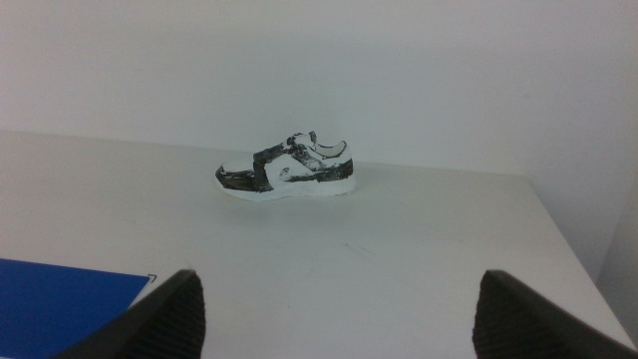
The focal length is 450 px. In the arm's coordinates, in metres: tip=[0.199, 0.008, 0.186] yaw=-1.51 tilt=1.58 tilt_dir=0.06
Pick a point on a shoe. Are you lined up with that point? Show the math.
Shoe: pixel (287, 169)
Going straight down, the gripper lands: below the picture
Offset right in the picture: about -0.041 m
Offset up in the picture: about 0.397 m
Picture right, in the arm's axes = (cos(yaw), sin(yaw)) = (cos(-1.51), sin(-1.51)) = (0.061, -0.998)
Picture up, in the arm's axes = (-sin(yaw), cos(yaw)) = (0.998, 0.061)
Move = offset right * picture right + offset up * picture up = -0.041 * (0.061, -0.998) + 0.397 * (0.998, 0.061) = (0.394, 0.065) m
New position = tip + move = (0.199, 0.008) + (0.394, 0.065) = (0.593, 0.073) m
Length of the move = sqrt(0.394^2 + 0.065^2) = 0.399 m
Lined up (within 0.02 m)? 0.399 >= 0.02, so no
